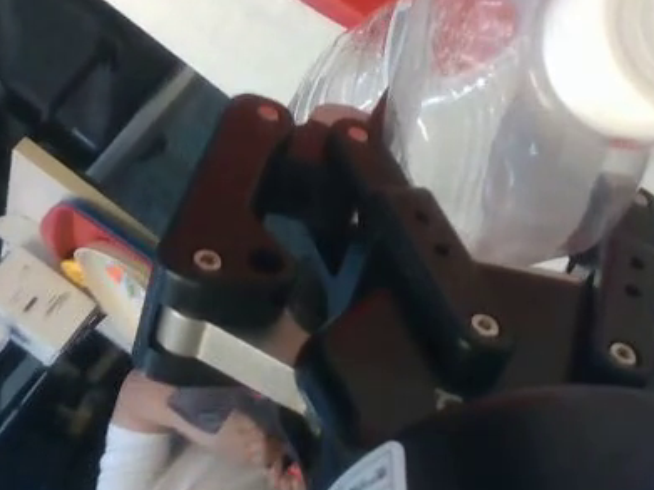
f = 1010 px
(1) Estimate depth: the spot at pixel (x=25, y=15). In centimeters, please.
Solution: I'd estimate 156.6 cm.
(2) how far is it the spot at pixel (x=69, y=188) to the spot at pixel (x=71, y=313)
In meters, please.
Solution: My estimate is 0.246 m.
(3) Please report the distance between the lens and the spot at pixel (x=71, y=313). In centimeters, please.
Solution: 148.2 cm.
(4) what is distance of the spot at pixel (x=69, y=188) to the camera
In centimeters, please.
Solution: Roughly 131.2 cm from the viewpoint.
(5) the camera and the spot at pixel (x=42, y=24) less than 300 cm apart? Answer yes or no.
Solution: Yes.
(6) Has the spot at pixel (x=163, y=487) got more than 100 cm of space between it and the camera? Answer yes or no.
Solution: Yes.
